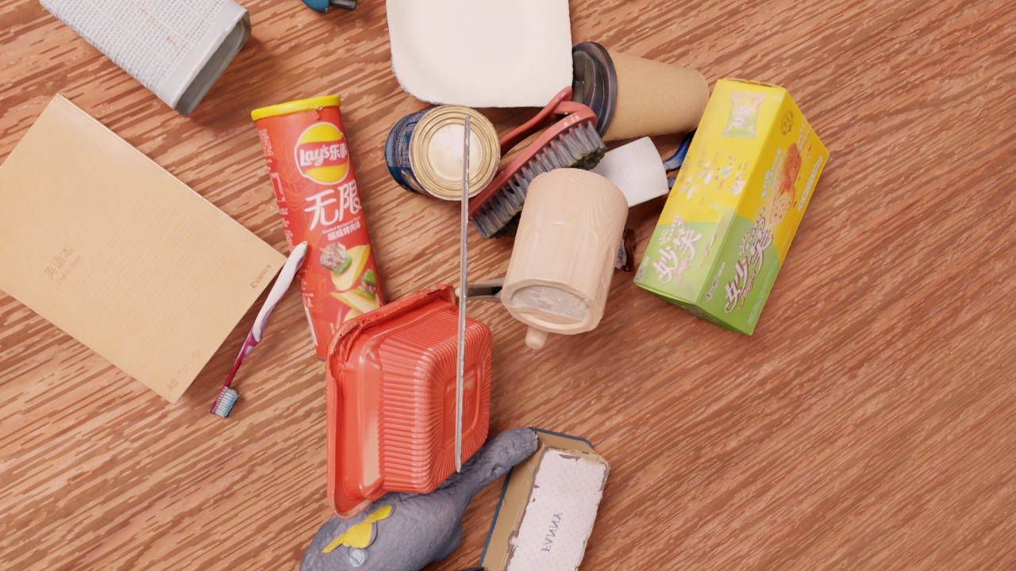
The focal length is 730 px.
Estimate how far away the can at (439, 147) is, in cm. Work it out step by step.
Opposite edges: (384, 153), (499, 153)
Physical size across the view ≈ 9.7 cm
Size in pixels = 499 - 384 = 115 px
Depth = focal length · physical size / size in pixels = 730 · 9.7 / 115 = 61.6 cm
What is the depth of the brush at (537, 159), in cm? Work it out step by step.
Opposite edges: (469, 218), (594, 113)
Physical size across the view ≈ 14.2 cm
Size in pixels = √((594 - 469)² + (218 - 113)²) = 163 px
Depth = focal length · physical size / size in pixels = 730 · 14.2 / 163 = 63.6 cm
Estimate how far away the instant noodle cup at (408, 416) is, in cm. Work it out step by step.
Opposite edges: (423, 288), (423, 494)
Physical size across the view ≈ 17.1 cm
Size in pixels = 494 - 288 = 206 px
Depth = focal length · physical size / size in pixels = 730 · 17.1 / 206 = 60.6 cm
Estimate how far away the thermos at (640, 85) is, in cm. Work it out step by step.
Opposite edges: (573, 70), (706, 106)
Physical size across the view ≈ 12.8 cm
Size in pixels = √((706 - 573)² + (106 - 70)²) = 138 px
Depth = focal length · physical size / size in pixels = 730 · 12.8 / 138 = 67.7 cm
